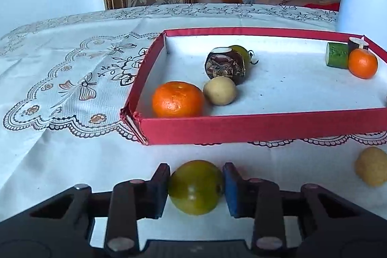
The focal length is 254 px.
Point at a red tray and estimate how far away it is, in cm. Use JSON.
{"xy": [286, 124], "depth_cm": 19.0}
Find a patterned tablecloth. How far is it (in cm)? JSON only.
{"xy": [47, 87], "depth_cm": 30.2}
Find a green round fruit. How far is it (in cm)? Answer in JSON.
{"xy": [195, 190], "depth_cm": 13.2}
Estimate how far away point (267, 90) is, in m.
0.267
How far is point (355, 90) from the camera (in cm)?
25.9
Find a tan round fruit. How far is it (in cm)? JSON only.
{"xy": [372, 165], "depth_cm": 14.7}
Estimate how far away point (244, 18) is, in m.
0.504
